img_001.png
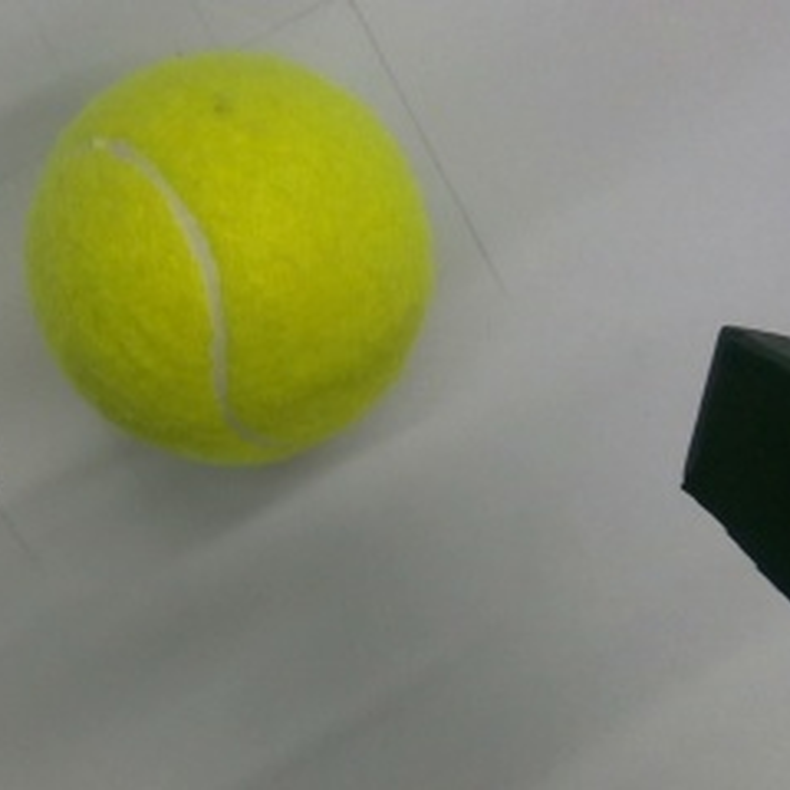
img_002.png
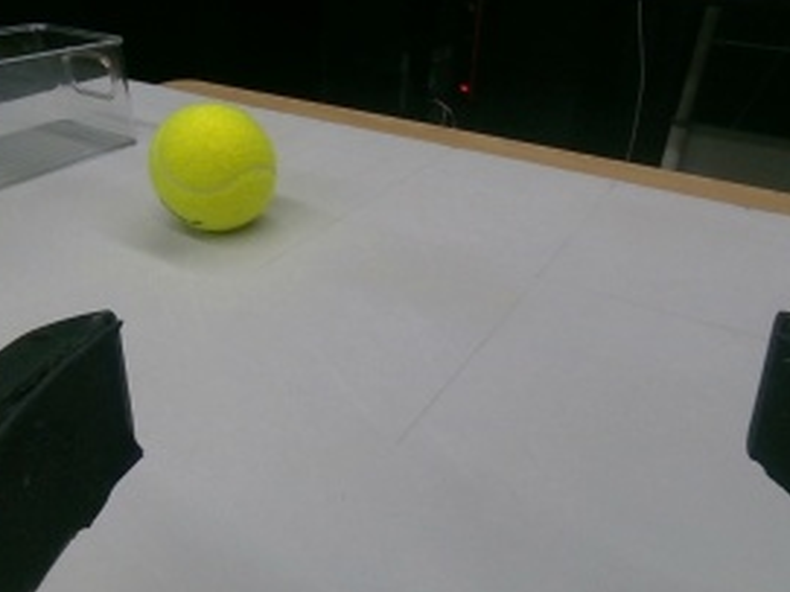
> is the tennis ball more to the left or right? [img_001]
Left.
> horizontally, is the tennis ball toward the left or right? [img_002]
Left.
